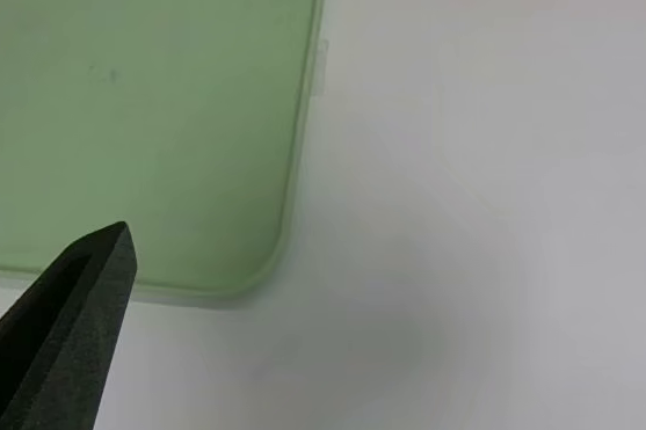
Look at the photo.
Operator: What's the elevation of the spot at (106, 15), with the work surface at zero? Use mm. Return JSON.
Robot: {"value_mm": 0}
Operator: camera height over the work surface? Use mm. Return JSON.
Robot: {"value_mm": 339}
